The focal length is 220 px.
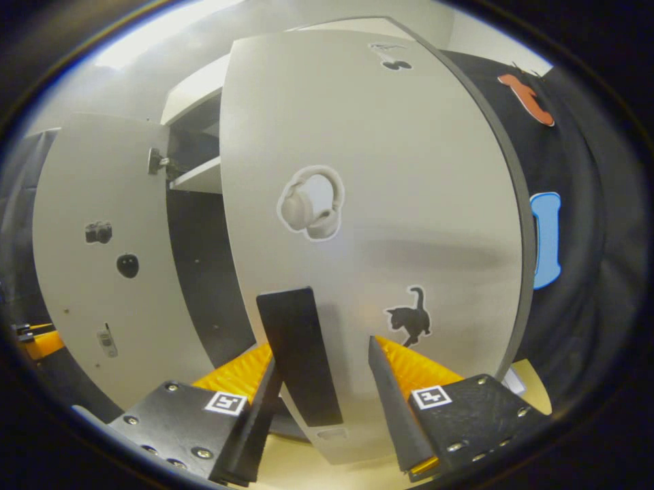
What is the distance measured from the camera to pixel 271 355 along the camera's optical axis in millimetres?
114

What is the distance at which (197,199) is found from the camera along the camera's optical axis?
1.306 ft

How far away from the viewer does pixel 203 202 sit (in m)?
0.416

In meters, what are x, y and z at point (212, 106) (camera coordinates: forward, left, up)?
(0.294, 0.215, 0.304)

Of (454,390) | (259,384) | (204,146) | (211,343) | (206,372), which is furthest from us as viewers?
(204,146)

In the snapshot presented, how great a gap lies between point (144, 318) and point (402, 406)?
351 mm

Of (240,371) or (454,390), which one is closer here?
(454,390)

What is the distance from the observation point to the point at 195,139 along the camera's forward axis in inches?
14.94

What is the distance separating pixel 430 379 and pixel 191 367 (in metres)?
0.394

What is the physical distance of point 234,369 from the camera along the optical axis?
0.093 m

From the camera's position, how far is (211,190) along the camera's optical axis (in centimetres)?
43.0

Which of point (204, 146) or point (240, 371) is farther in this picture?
point (204, 146)

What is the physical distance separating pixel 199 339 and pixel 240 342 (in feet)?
0.477

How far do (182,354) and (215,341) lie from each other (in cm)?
10.0

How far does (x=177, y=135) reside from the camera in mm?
323

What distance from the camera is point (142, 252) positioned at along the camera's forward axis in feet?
0.822

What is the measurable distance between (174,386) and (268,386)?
0.047m

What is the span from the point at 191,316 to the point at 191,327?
2.2 centimetres

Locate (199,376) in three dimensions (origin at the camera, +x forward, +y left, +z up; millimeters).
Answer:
(283, 237, -275)

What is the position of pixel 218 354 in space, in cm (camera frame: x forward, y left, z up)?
(36.3, 22.7, -25.9)

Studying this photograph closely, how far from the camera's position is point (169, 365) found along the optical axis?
0.770 ft

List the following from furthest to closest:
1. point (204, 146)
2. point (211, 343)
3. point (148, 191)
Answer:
1. point (204, 146)
2. point (211, 343)
3. point (148, 191)
